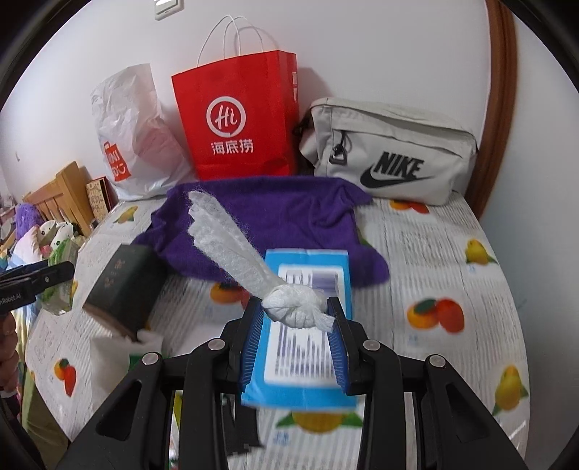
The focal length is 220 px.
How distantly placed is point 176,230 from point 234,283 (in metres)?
0.171

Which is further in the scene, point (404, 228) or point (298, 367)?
point (404, 228)

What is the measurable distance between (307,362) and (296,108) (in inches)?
17.50

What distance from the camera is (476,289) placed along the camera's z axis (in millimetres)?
240

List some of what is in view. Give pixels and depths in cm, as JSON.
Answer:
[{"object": "twisted white tissue", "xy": [232, 246], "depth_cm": 11.4}, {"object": "dark green box", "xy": [123, 286], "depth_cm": 20.7}, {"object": "blue tissue box", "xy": [308, 391], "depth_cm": 13.9}]

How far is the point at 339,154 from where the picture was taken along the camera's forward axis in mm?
371

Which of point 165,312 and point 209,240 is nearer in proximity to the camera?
point 209,240

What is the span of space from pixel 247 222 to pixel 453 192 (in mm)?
476

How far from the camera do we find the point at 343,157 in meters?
0.365

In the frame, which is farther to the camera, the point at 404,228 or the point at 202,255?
the point at 404,228

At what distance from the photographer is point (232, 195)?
0.415 m

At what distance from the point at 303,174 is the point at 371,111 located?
0.208 metres

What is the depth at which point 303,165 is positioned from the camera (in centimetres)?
48.2

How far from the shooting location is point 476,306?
22.2 cm

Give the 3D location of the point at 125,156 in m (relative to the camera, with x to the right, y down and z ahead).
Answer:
(-0.359, -0.190, 0.344)

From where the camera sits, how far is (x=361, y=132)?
1.099 ft

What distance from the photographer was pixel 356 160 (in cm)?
36.0

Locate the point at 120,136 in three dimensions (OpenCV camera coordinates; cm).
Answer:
(-36.1, -22.8, 31.4)
